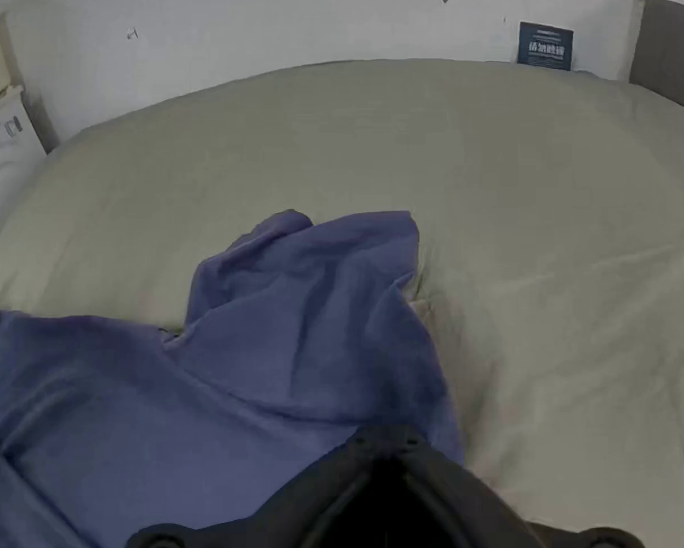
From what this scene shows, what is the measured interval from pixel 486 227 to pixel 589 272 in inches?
3.61

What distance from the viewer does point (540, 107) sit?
411mm

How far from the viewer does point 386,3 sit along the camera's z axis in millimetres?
671

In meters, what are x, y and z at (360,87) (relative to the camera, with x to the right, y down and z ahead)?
(0.026, -0.359, 0.555)

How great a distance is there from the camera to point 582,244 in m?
0.213

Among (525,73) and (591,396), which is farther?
(525,73)

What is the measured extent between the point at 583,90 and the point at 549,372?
2.219 feet

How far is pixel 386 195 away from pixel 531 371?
196 millimetres

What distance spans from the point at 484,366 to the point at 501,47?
0.962 metres

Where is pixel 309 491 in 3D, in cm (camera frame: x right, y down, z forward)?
(-0.9, 5.1, 6.5)

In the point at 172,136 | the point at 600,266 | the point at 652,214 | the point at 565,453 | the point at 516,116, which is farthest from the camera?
the point at 172,136

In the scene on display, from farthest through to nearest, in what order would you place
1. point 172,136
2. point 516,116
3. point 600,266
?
point 172,136, point 516,116, point 600,266

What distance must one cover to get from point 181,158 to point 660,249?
609mm

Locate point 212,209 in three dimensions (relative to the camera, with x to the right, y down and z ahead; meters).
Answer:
(-0.137, -0.067, 0.320)

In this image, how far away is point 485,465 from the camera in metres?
0.134

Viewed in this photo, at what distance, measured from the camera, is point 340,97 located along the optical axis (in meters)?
0.521

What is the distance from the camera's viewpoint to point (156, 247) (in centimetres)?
29.5

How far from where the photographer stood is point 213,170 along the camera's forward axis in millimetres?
384

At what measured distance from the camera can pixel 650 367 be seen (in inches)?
5.41

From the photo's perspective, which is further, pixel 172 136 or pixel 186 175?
pixel 172 136

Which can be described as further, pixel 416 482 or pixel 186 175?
pixel 186 175

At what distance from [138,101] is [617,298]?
1.374 meters

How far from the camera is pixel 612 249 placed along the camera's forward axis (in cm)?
20.3
